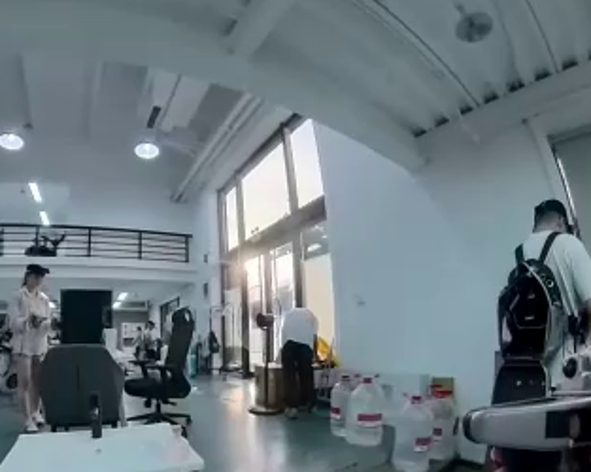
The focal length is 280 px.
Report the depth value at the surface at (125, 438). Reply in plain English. Somewhere near 0.71 metres.
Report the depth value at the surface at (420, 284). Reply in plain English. Somewhere near 2.74 metres.
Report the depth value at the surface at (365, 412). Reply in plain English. Somewhere near 1.94 metres.
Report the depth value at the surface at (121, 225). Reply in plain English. Somewhere near 6.06 metres.
